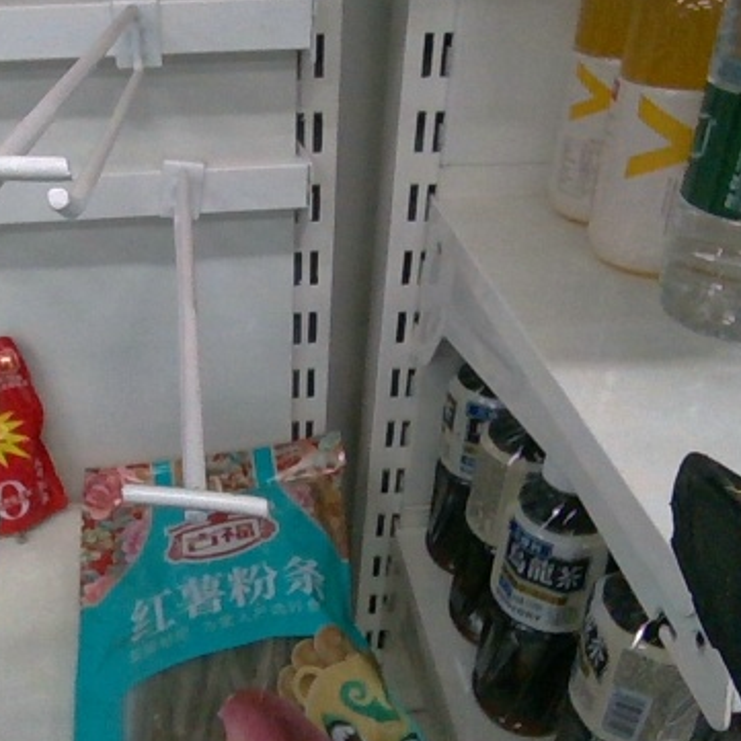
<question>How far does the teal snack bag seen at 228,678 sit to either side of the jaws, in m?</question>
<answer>0.023 metres to the left, more or less.</answer>
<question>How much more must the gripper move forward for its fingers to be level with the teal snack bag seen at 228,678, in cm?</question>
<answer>Roughly 21.9 centimetres ahead of the tips.</answer>
